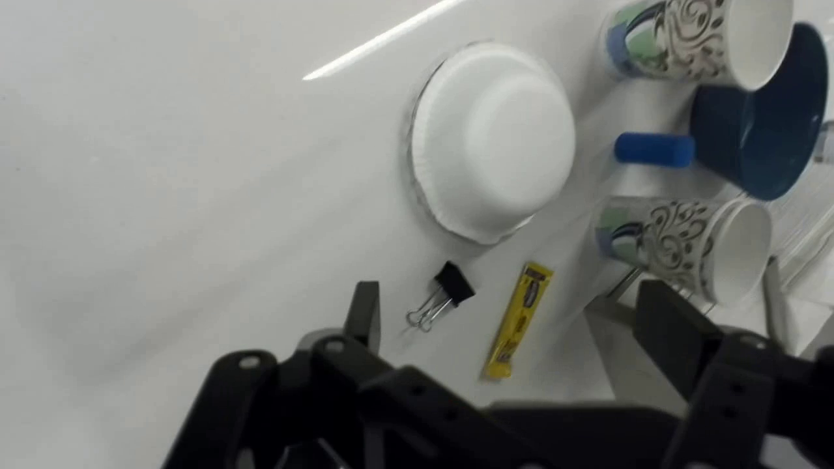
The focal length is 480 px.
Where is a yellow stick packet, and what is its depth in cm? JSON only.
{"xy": [515, 326], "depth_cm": 42.2}
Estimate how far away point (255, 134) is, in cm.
27.6
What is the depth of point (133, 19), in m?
0.234
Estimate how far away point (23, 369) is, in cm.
24.4
